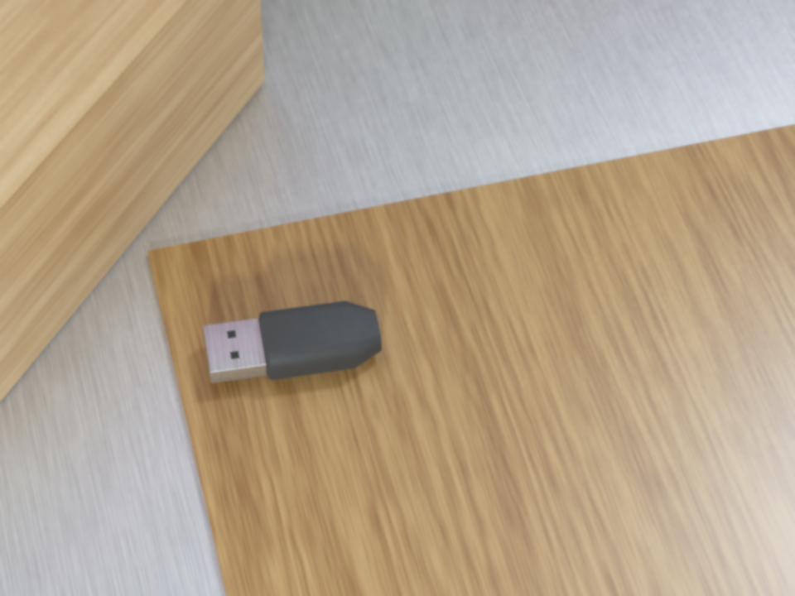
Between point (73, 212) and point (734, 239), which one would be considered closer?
point (73, 212)

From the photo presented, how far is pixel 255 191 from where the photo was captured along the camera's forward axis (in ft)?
1.273

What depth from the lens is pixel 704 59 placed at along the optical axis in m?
0.416

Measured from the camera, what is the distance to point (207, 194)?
38.7 centimetres

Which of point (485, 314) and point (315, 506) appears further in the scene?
point (485, 314)

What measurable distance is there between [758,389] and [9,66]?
0.169 meters

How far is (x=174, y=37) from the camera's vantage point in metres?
0.354

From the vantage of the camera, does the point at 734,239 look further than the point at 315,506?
Yes

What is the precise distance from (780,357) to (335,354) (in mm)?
96

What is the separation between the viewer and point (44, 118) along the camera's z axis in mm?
331

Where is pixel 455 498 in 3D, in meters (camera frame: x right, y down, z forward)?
(0.012, 0.041, 0.342)

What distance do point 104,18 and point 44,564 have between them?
0.111 metres

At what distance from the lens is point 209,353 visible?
0.352 metres

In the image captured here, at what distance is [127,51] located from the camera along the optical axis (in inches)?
13.47

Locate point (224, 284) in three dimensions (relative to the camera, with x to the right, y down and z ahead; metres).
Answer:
(-0.038, -0.003, 0.371)

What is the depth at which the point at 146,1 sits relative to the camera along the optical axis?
350 millimetres

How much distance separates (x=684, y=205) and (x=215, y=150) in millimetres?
109

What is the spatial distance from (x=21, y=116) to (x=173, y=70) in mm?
41

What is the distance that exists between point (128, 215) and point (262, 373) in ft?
0.160

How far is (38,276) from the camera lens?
0.345 meters

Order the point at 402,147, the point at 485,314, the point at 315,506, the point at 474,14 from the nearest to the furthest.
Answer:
the point at 315,506
the point at 485,314
the point at 402,147
the point at 474,14

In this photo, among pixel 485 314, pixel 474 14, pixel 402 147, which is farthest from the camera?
pixel 474 14

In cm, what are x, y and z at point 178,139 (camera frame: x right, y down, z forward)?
(-4.9, -3.5, 37.7)
